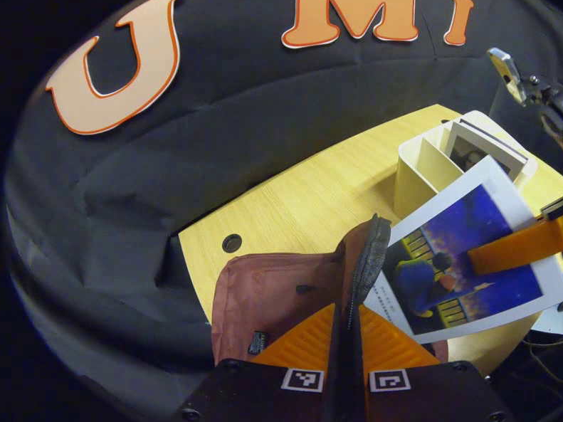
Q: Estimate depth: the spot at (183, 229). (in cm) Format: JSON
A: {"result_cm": 64.0}
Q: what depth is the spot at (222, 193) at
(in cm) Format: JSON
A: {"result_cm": 60.5}
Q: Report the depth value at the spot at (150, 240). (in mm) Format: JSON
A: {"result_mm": 560}
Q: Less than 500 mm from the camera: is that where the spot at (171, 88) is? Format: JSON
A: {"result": true}
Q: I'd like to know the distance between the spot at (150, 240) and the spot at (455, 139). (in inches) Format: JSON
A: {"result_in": 31.1}
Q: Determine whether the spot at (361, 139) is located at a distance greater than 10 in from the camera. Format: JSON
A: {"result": true}
